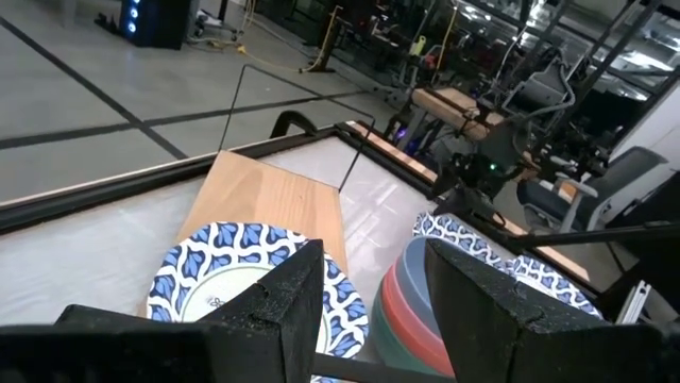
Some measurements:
**Question:** What depth does the camera see point <395, 213> at?
**Answer:** 67.2 cm

**Question:** How far does point <481, 33> lie from the point of view of this shot?
**Answer:** 221.3 cm

**Question:** Give the depth of point <559, 157> relative to the camera.
**Answer:** 142.5 cm

